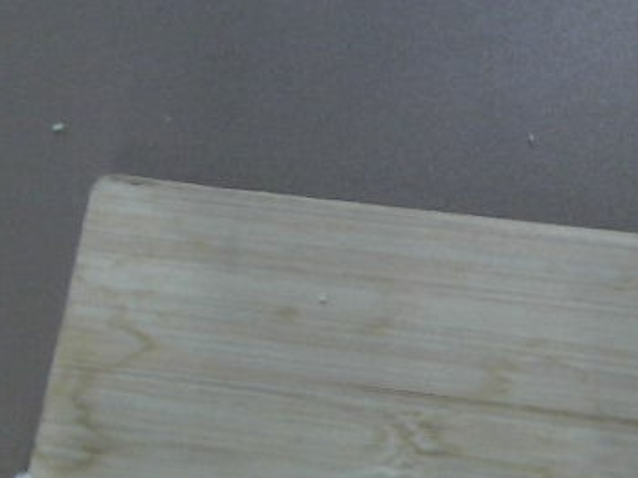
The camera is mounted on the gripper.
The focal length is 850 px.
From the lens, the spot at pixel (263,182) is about 0.200m away.
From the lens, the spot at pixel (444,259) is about 0.173m away.
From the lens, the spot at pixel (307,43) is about 0.208m away.
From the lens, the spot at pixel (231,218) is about 0.181m away.
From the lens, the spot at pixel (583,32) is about 0.199m away.
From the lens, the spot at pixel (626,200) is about 0.187m away.
